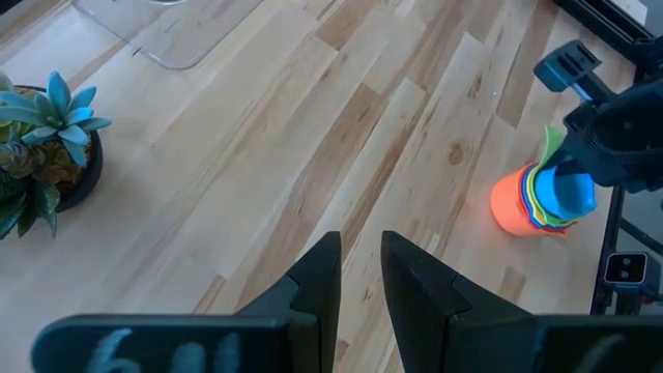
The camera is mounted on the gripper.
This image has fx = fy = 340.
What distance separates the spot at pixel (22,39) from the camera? The spot at pixel (22,39) is at a depth of 12.4 inches.
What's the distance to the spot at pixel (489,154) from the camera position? As far as I can tell, the spot at pixel (489,154) is 17.7 inches from the camera.
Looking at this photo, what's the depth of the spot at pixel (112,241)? The camera is separated from the spot at pixel (112,241) by 11.5 inches.
